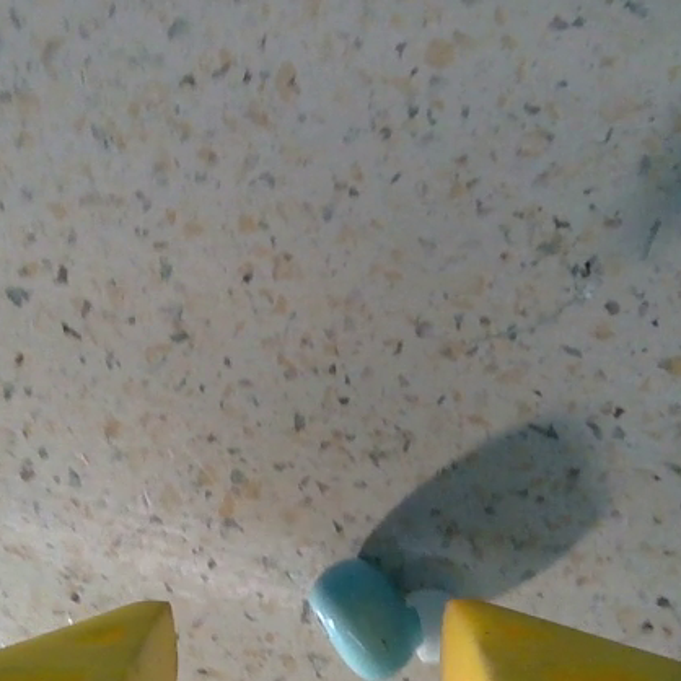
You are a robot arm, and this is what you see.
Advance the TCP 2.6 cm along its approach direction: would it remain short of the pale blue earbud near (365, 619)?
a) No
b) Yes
a
